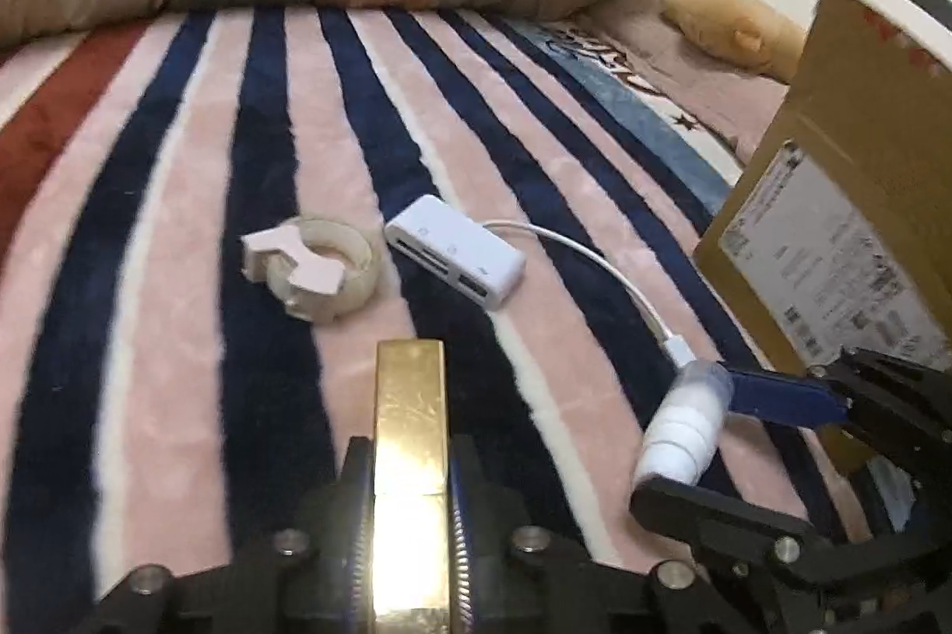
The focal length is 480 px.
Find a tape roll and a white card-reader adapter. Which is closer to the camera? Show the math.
Tape roll: at (322, 274), depth ≈ 15.3 cm
White card-reader adapter: at (454, 260), depth ≈ 17.7 cm
Compare the depths: 15.3 < 17.7
Closer: tape roll
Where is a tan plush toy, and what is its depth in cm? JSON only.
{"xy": [731, 26], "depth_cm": 33.6}
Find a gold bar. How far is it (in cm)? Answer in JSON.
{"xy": [409, 391], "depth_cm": 12.1}
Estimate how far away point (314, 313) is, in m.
0.15
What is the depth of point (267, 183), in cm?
20.2
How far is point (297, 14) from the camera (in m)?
0.40
